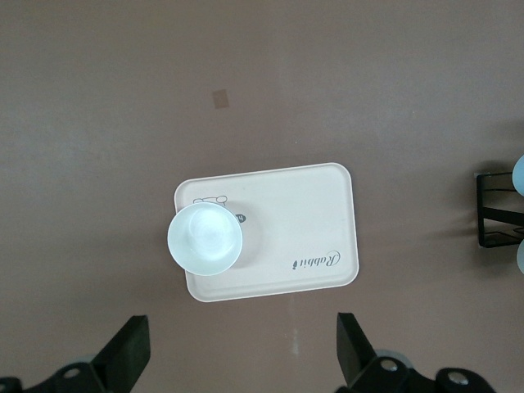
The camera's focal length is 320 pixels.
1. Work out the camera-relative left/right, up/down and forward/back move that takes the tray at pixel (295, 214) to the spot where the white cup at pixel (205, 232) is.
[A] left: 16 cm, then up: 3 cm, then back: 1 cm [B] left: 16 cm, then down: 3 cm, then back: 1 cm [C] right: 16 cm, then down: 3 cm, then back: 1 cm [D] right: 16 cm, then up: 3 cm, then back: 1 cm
B
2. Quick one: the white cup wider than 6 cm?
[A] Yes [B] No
A
